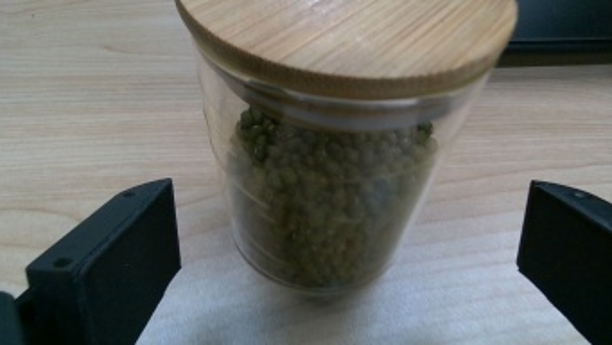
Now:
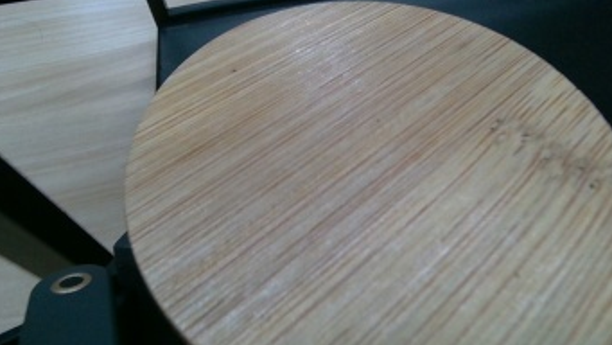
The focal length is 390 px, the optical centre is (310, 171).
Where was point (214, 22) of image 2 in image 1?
out of view
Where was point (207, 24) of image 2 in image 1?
out of view
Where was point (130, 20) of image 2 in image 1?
out of view
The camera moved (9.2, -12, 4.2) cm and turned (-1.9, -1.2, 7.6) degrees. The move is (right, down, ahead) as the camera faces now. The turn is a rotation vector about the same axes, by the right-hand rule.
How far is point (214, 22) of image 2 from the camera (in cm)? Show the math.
Same point in image 1: out of view, so can't triangulate
Depth by eye: about 25.8 cm
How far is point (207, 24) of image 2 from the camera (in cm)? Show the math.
Same point in image 1: out of view, so can't triangulate
Depth by eye: about 25.7 cm
